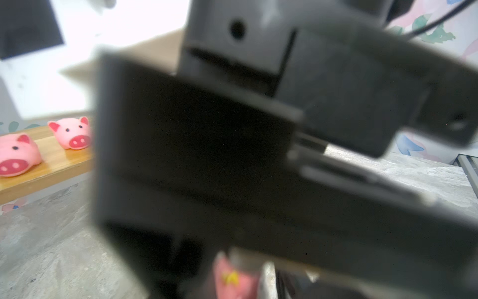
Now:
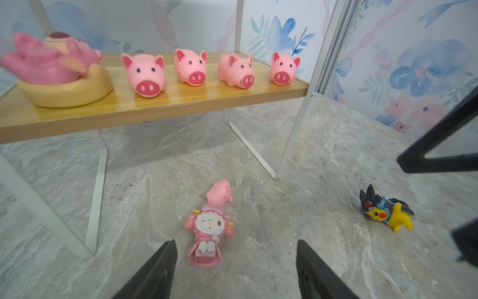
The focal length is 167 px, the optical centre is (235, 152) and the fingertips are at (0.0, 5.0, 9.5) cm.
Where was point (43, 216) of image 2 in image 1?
out of view
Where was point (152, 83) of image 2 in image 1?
[16, 161]
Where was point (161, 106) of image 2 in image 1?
[30, 180]
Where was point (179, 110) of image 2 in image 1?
[58, 176]
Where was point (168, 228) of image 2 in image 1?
out of view
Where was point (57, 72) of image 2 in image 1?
out of view
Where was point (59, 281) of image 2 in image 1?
out of view
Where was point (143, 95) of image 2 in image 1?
[6, 175]
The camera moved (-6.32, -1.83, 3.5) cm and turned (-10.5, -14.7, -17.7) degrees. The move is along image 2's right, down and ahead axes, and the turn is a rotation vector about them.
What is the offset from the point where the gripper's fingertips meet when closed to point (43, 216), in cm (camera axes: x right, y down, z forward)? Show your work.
Match in image 1: out of view, so can't triangulate
Estimated depth ≈ 14.2 cm
Right of the camera ≈ -16.4 cm
Down from the camera ≈ 5.1 cm
From the fingertips = (right, down, depth) - fingertips = (-16.4, 5.1, 14.2) - (0.0, 5.0, 9.5) = (-16.4, 0.1, 4.7) cm
Would the fingertips close on that exact spot? no
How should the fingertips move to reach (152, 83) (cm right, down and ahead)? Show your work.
Match in image 1: (16, 161)
Lens distortion: small
Corrected for the turn = (16, 161) rotated by (10.5, 14.7, 17.7) degrees = (109, 84)
Disparity in x = 109 - 152 = -43 px
Pixels from centre = 109 - 235 = -126 px
Depth = (focal length * move right - pixels from centre * move ahead) / disparity = (167 * (-6.32) - (-126) * 3.5) / (-43) = (-1055.44 - (-441)) / (-43) = -614.44 / (-43) = 14.3 cm
Right of the camera ≈ -7.1 cm
Down from the camera ≈ -5.5 cm
From the fingertips = (right, down, depth) - fingertips = (-7.1, -5.5, 14.3) - (0.0, 5.0, 9.5) = (-7.1, -10.5, 4.8) cm
Would the fingertips close on that exact spot? no
